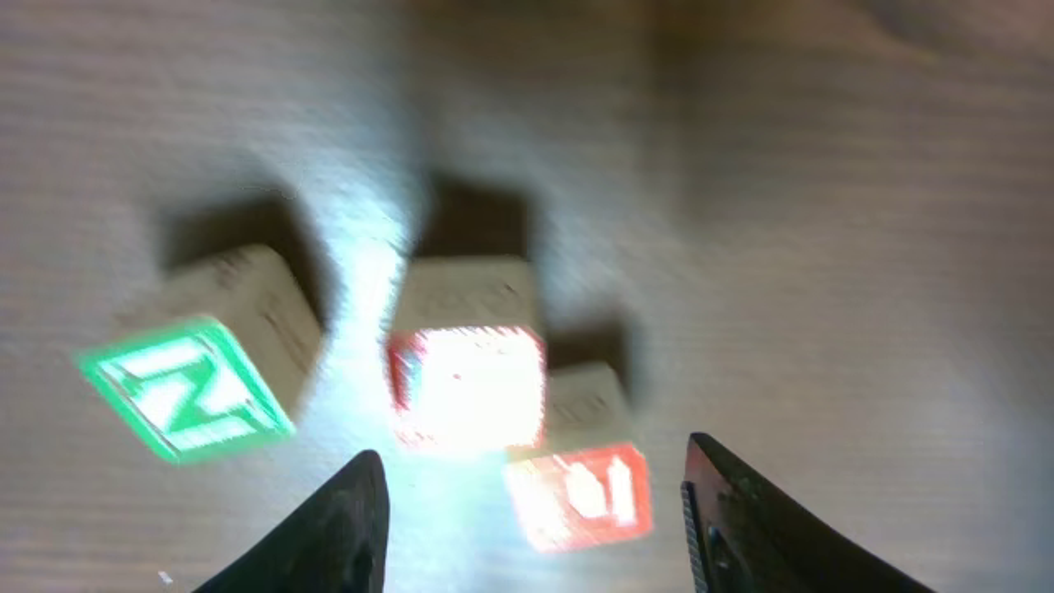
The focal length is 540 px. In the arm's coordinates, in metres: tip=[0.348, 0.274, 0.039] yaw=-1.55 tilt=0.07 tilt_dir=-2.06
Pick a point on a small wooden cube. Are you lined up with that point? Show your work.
Small wooden cube: pixel (203, 368)
Spot straight below the gripper: (517, 430)
Offset right in the picture ~ -0.059 m
Offset up in the picture ~ 0.017 m
Picture right, in the arm's axes = (cos(yaw), sin(yaw)) = (cos(-1.55), sin(-1.55)) = (0.021, -1.000)
Picture up, in the arm's axes = (-sin(yaw), cos(yaw)) = (1.000, 0.021)
Move = offset right * picture right + offset up * picture up = -0.059 * (0.021, -1.000) + 0.017 * (1.000, 0.021) = (0.016, 0.059) m
New position = tip + move = (0.348, 0.274) + (0.016, 0.059) = (0.364, 0.333) m
Length of the move = sqrt(0.016**2 + 0.059**2) = 0.061 m
Lined up (within 0.02 m)? 0.061 >= 0.02, so no
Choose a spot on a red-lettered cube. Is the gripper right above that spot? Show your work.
Red-lettered cube: pixel (577, 480)
Spot straight below the gripper: (517, 430)
Offset right in the picture ~ 0.014 m
Offset up in the picture ~ -0.017 m
Picture right, in the arm's axes = (cos(yaw), sin(yaw)) = (cos(-1.55), sin(-1.55)) = (0.021, -1.000)
Picture up, in the arm's axes = (-sin(yaw), cos(yaw)) = (1.000, 0.021)
Move = offset right * picture right + offset up * picture up = 0.014 * (0.021, -1.000) + (-0.017) * (1.000, 0.021) = (-0.017, -0.014) m
New position = tip + move = (0.348, 0.274) + (-0.017, -0.014) = (0.331, 0.260) m
Length of the move = sqrt((-0.017)**2 + (-0.014)**2) = 0.022 m
Lined up (within 0.02 m)? 0.022 >= 0.02, so no
